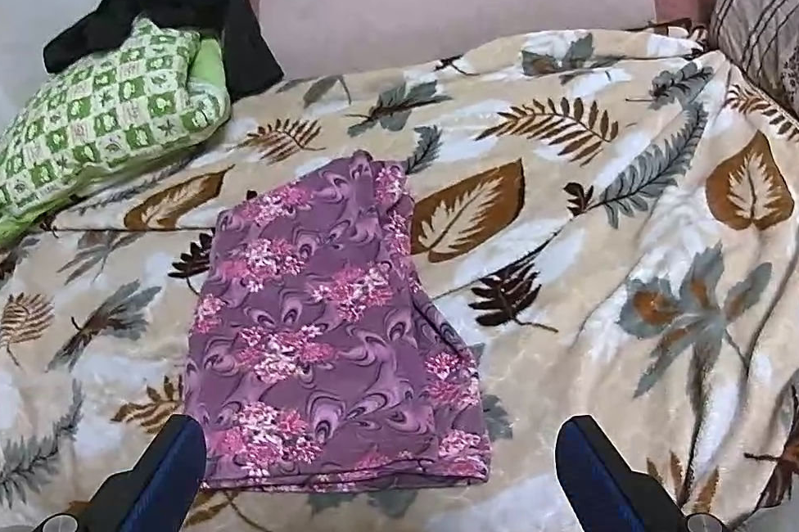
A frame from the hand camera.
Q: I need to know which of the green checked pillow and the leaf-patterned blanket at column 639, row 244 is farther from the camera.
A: the green checked pillow
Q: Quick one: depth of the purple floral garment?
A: 354 mm
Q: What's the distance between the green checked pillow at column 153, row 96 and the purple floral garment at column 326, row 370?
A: 533 mm
